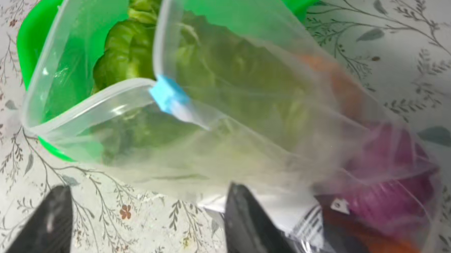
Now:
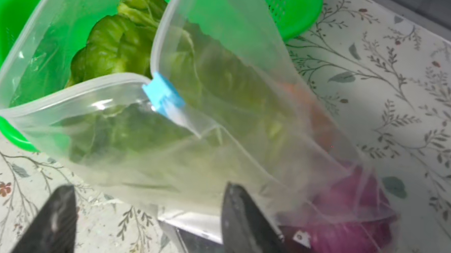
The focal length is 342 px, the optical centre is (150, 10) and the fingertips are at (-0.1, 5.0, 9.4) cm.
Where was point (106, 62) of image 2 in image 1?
[125, 65]
